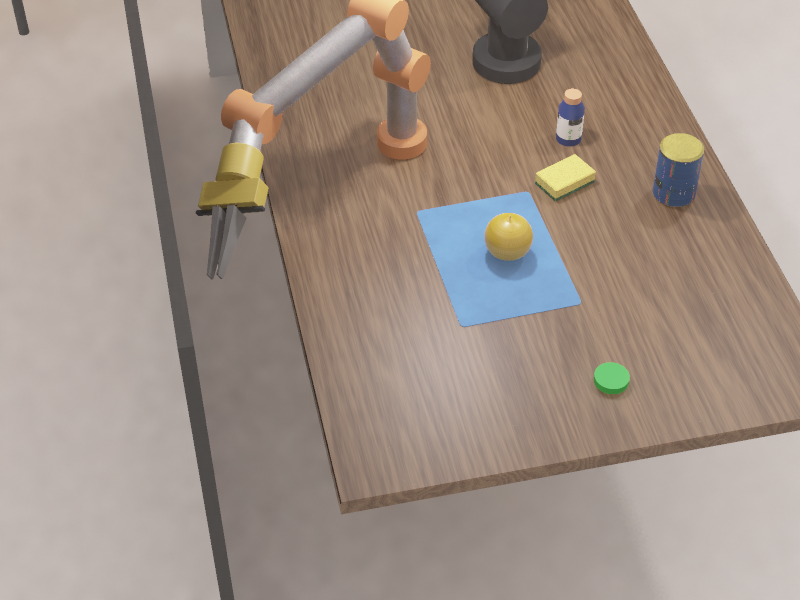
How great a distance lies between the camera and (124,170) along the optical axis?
139.65 inches

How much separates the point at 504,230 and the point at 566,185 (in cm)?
20.2

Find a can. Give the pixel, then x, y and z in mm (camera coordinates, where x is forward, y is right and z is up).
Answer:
[678,170], at (2439, 467, 217)

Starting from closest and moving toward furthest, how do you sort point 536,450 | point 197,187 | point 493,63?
point 536,450 → point 493,63 → point 197,187

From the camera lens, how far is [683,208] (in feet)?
8.209

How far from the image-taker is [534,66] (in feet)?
8.972

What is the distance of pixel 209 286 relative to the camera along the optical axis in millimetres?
3274

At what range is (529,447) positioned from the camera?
214.6 cm

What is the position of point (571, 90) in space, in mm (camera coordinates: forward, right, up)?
(2565, 303, 370)

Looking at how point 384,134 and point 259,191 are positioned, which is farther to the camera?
point 384,134

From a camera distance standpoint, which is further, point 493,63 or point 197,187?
point 197,187

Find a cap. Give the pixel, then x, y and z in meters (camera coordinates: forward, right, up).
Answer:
[611,378], at (2.222, 0.323, -0.120)

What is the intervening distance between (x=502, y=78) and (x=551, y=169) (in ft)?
0.921

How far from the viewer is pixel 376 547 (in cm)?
279.1

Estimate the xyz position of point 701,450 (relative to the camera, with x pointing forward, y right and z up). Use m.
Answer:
(2.950, 0.612, -0.305)

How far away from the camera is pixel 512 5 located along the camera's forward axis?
2.615 m

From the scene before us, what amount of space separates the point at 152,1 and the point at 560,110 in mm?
1822

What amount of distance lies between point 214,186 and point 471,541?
916 mm

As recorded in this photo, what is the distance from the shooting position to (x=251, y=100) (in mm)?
2353
